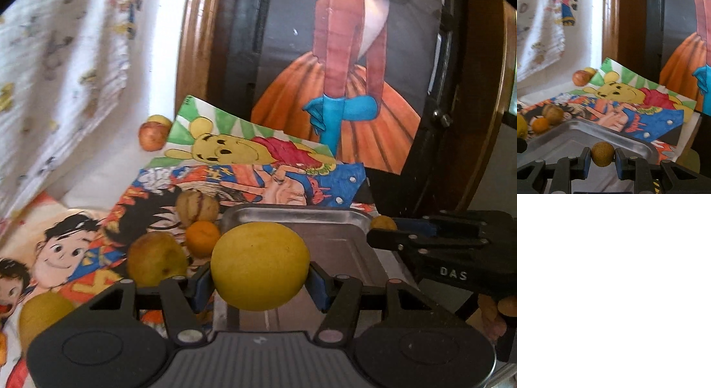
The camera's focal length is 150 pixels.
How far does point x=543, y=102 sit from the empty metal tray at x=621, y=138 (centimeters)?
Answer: 27.4
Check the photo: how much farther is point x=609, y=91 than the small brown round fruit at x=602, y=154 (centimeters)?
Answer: 38.8
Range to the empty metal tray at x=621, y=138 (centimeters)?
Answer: 25.6
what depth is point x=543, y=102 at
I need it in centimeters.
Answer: 40.8
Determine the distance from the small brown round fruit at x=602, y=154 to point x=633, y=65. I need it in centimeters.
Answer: 60.0
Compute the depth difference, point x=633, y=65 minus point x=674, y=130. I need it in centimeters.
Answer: 43.3
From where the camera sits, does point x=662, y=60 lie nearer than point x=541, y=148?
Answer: No.
